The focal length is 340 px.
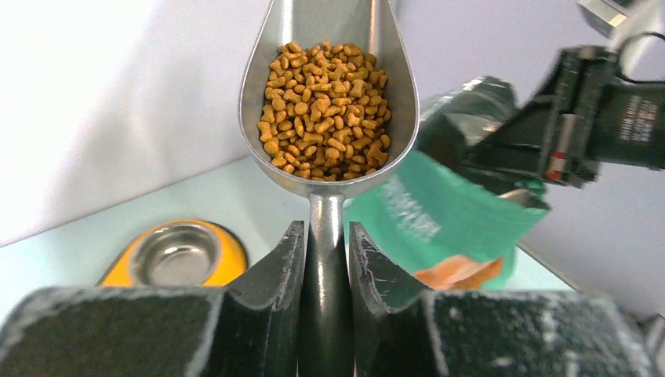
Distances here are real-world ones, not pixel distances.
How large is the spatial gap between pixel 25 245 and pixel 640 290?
1041mm

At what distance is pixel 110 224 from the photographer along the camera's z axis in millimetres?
594

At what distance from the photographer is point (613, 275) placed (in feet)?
1.98

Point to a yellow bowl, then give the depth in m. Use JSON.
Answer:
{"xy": [180, 253], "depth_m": 0.559}

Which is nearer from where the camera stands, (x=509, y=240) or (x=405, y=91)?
(x=405, y=91)

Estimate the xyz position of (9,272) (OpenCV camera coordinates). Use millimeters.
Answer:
(-498, 128, 512)

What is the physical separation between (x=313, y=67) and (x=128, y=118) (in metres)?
0.50

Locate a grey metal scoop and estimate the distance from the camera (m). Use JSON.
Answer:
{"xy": [314, 23], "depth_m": 0.189}

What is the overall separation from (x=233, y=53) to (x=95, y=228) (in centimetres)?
39.1

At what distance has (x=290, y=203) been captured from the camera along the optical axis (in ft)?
2.22

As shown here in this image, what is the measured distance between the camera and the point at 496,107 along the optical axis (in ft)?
0.95

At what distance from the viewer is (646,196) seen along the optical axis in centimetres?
52.6

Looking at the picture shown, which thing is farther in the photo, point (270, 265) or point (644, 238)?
point (644, 238)

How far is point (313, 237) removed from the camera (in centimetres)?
12.1

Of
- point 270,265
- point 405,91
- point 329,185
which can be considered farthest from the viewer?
point 405,91

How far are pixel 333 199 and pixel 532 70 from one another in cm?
62.0

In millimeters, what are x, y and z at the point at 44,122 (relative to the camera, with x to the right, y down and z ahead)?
(-418, -96, 480)

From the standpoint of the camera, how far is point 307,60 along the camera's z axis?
0.600 ft

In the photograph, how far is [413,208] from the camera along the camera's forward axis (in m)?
0.27

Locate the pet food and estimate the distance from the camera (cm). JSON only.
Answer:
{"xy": [325, 110], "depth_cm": 16.0}
